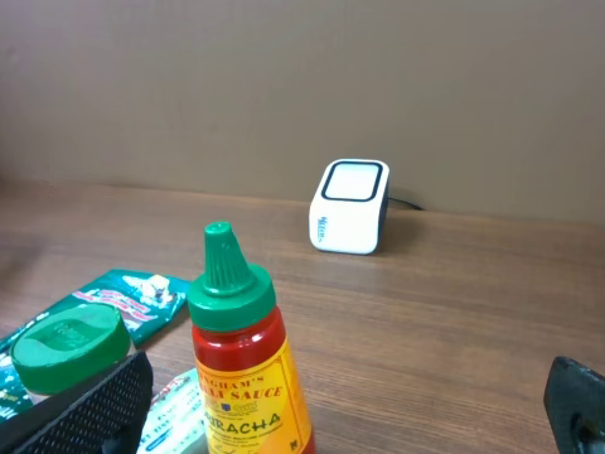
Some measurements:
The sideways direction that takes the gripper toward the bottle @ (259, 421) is left.
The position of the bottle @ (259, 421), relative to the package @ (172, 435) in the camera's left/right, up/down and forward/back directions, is 67 millimetres right, 35 millimetres up and 54 millimetres back.
